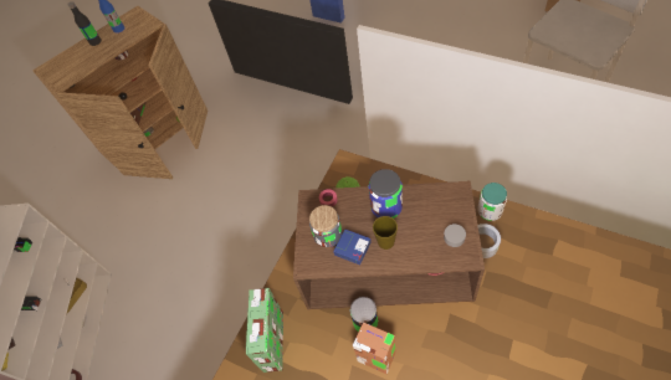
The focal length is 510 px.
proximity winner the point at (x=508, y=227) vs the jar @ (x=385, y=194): The jar @ (x=385, y=194)
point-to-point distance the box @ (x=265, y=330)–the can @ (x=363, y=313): 27 centimeters
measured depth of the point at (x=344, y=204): 149 centimeters
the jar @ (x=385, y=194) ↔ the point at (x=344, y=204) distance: 19 centimeters
